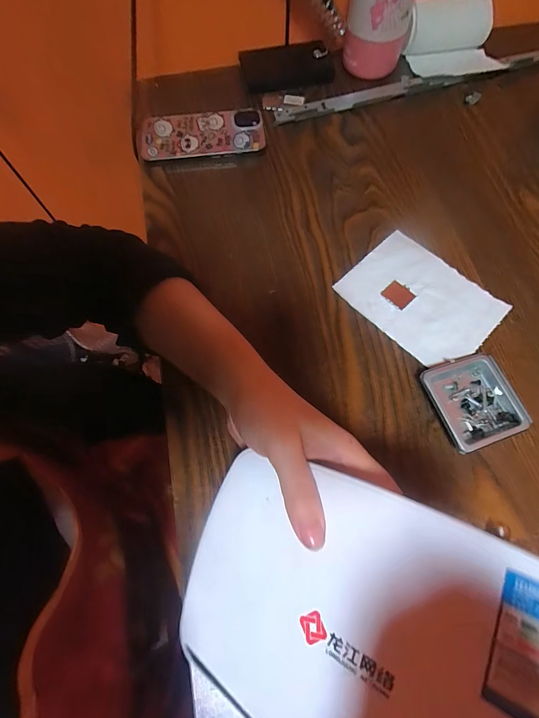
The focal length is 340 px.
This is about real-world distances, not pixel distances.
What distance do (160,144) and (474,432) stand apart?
470 millimetres

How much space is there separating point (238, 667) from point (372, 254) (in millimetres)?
334

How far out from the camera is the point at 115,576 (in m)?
0.26

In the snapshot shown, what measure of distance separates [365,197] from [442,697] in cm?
38.9

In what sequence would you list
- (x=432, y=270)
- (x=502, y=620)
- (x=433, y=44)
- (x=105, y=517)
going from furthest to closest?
(x=433, y=44) > (x=432, y=270) > (x=105, y=517) > (x=502, y=620)

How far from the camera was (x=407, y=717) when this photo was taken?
129mm

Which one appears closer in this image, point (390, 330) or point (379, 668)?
point (379, 668)

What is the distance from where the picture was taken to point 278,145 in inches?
15.61

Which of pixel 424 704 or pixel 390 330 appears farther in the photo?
pixel 390 330

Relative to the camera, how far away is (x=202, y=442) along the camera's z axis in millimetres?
284

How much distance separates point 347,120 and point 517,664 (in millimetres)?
490

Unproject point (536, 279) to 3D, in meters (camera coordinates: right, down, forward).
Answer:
(0.257, -0.076, 0.323)

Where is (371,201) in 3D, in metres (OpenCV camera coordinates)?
(0.112, -0.172, 0.366)

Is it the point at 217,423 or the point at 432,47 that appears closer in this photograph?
the point at 217,423

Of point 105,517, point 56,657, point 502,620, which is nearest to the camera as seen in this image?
point 502,620

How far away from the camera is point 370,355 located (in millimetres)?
304

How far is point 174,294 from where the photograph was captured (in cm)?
25.6

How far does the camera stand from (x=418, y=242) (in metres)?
0.34

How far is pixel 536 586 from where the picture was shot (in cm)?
12.3

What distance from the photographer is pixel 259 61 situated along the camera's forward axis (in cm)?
47.2

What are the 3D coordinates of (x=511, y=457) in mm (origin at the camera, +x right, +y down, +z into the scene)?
(197, 80, 272)

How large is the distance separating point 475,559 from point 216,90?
0.62 meters

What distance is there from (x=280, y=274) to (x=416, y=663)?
30.3cm
